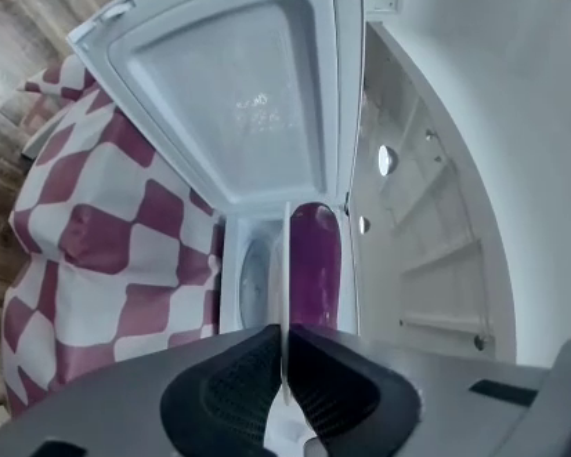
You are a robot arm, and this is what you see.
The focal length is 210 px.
camera depth of the door at (x=238, y=91) = 171 millimetres.
